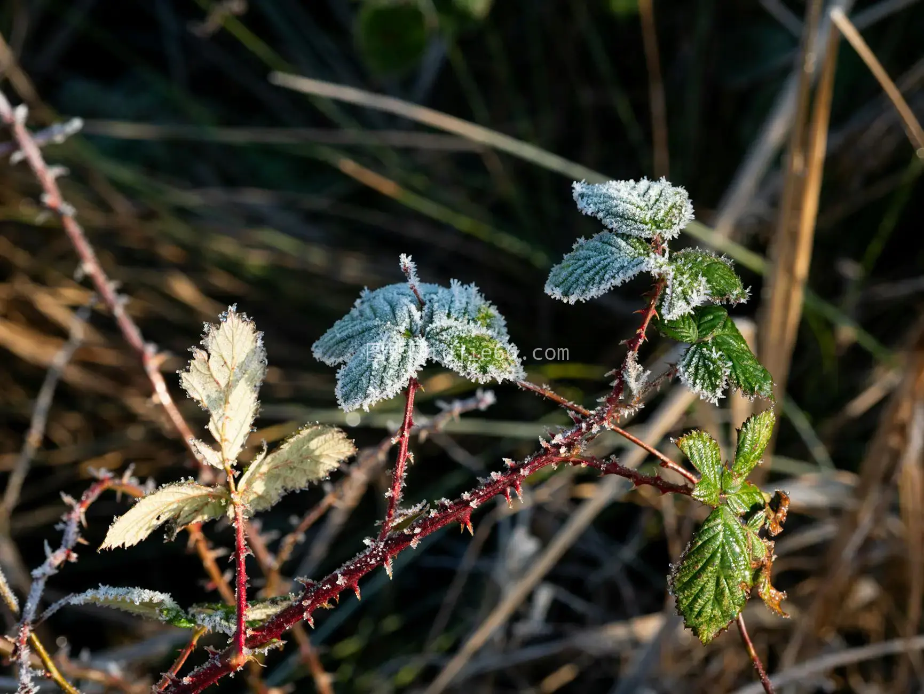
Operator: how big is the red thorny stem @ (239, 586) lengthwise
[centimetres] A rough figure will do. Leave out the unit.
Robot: 5
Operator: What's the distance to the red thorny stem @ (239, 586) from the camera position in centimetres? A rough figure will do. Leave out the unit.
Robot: 40
